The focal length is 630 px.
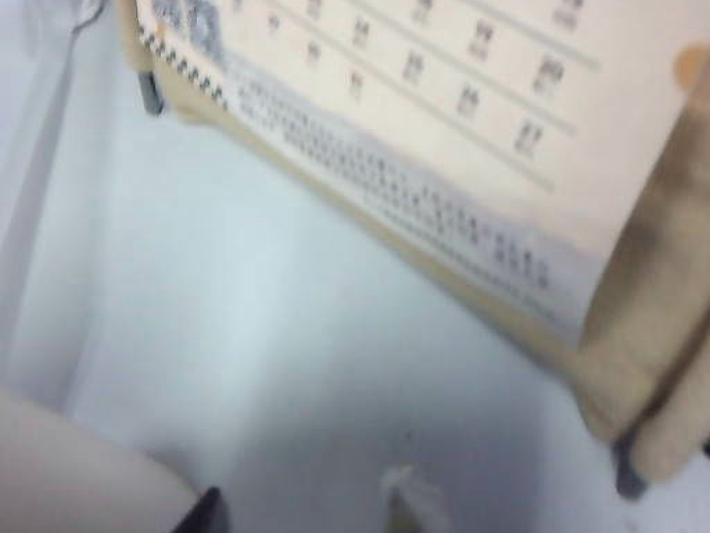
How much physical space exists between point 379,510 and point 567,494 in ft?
0.134

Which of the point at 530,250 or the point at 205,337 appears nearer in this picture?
the point at 530,250

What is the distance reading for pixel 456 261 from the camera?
0.439 ft

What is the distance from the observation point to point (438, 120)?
111 mm

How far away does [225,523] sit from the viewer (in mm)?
151

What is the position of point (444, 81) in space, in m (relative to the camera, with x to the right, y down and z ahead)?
(0.015, -0.031, 0.105)

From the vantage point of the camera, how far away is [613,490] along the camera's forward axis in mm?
133

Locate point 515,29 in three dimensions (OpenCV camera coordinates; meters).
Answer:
(0.023, -0.034, 0.089)

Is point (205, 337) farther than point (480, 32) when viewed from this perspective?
Yes

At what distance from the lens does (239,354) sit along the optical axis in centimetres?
17.0

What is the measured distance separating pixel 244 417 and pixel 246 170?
78 mm

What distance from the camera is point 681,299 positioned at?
99 mm

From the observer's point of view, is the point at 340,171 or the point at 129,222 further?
the point at 129,222

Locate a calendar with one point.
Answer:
(466, 127)

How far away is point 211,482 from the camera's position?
15.7 cm

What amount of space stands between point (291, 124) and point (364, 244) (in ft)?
0.131

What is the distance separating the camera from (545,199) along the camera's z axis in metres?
0.101

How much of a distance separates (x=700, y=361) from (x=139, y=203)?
6.57 inches
